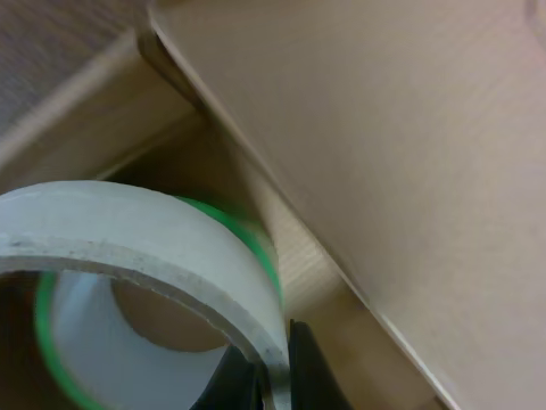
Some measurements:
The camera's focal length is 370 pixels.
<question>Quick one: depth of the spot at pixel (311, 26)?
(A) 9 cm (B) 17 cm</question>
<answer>B</answer>
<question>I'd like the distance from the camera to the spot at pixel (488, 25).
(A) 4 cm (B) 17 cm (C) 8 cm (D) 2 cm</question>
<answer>B</answer>
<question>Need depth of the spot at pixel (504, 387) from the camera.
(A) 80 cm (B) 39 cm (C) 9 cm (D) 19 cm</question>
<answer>D</answer>
